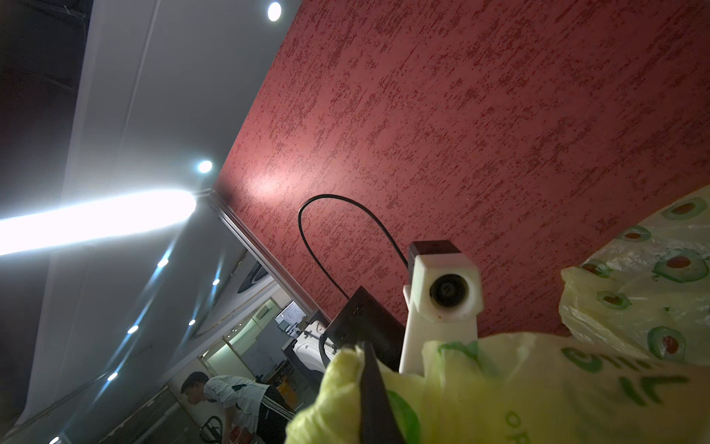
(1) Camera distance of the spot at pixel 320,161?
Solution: 27.1 in
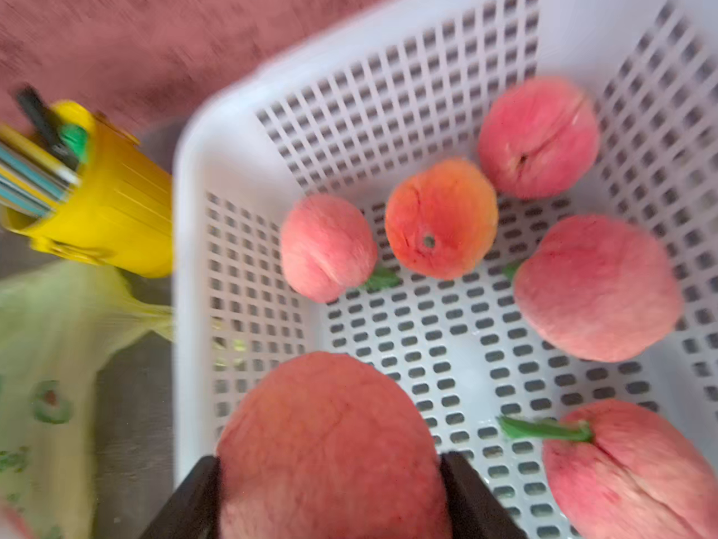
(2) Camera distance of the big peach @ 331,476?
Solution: 3.1 in
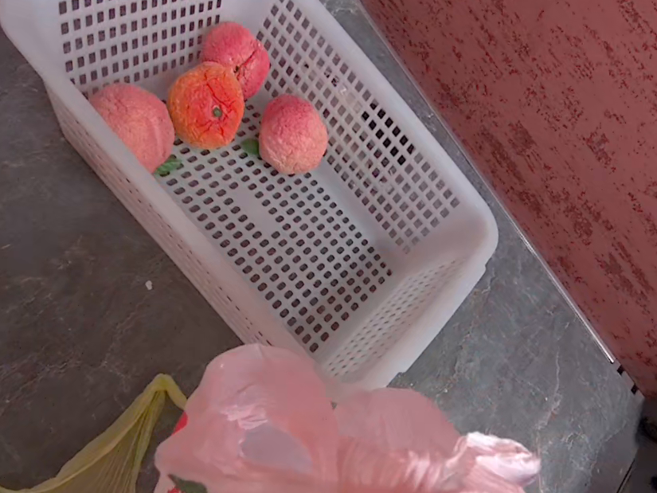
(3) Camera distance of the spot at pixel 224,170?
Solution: 20.3 in
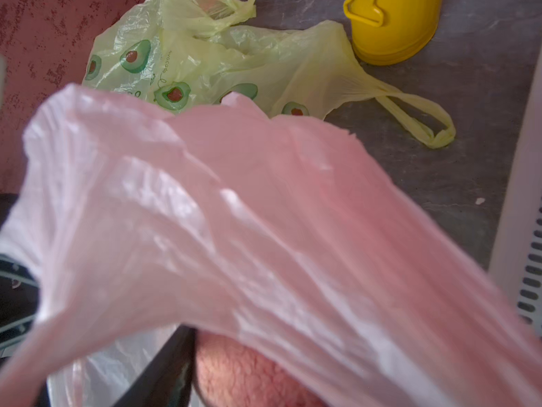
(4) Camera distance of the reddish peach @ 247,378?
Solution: 2.9 in
